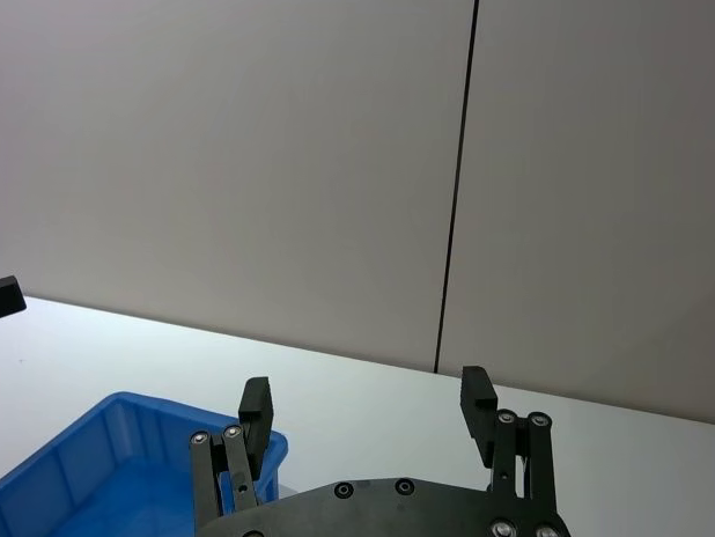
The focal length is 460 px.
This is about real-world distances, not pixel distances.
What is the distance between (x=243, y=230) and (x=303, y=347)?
177 millimetres

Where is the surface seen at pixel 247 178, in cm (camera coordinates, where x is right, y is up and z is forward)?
(-13.5, 11.0, 55.6)

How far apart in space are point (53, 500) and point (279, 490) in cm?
17.7

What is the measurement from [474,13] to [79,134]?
0.513m

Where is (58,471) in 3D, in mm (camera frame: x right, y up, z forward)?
(-235, -160, 353)

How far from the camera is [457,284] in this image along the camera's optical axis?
53.0 cm

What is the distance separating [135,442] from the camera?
417 mm

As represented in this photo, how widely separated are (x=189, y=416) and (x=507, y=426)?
0.320m

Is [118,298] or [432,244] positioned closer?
[432,244]

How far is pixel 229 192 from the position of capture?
0.570 meters

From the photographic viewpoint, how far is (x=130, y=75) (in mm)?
547

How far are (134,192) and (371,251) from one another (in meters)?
0.333

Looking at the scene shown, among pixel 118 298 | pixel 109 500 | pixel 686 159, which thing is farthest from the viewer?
pixel 118 298

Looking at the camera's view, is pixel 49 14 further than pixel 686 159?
Yes

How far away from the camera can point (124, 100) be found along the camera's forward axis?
22.13 inches

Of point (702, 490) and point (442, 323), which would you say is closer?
point (702, 490)

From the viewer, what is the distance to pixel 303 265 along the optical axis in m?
0.578

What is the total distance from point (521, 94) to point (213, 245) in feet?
1.349

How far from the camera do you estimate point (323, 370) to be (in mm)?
570

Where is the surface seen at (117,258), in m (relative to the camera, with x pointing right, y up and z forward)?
(-0.349, 0.014, 0.656)

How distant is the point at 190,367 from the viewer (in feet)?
1.865

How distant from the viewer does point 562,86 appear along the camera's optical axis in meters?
0.425

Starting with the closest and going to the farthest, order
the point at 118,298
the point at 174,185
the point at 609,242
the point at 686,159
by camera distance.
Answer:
1. the point at 686,159
2. the point at 609,242
3. the point at 174,185
4. the point at 118,298
